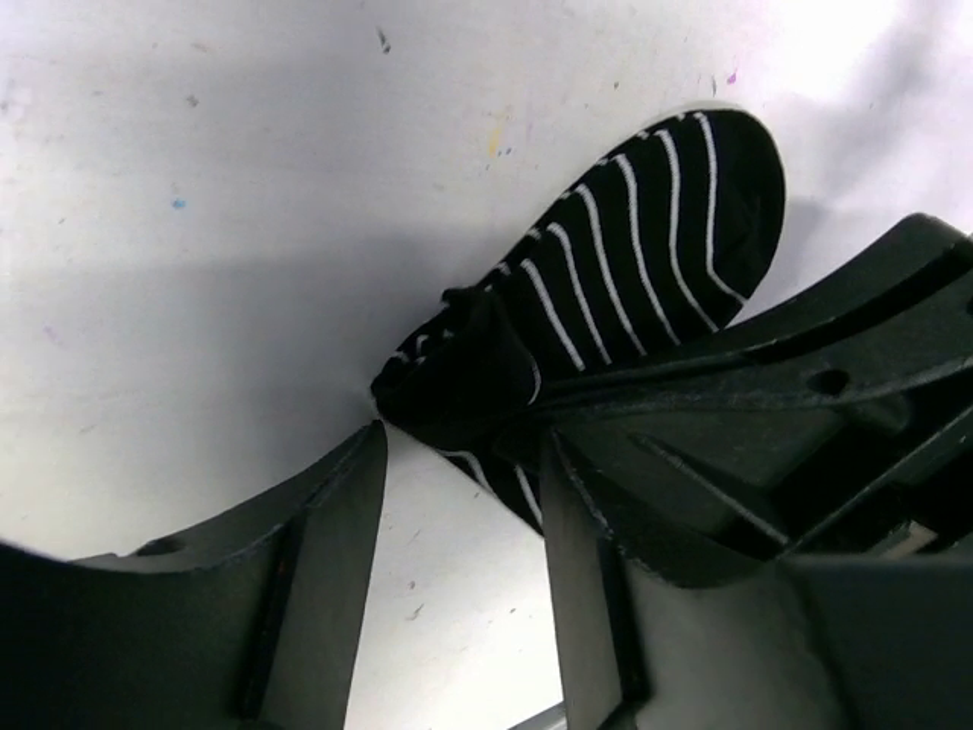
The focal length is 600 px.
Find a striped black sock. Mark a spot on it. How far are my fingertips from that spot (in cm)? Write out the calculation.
Where the fingertips would meet: at (460, 439), depth ≈ 14.9 cm
Striped black sock: at (654, 250), depth ≈ 16.4 cm
Ahead = object depth − fingertip depth = 16.4 − 14.9 = 1.5 cm
Right of the fingertips ≈ 5.3 cm
Down from the fingertips ≈ -5.0 cm
Total distance = √(ahead² + right² + down²) = √(1.5² + 5.3² + (-5.0)²) = 7.4 cm
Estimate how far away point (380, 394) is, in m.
0.143
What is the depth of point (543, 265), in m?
0.149
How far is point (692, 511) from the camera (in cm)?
15.2
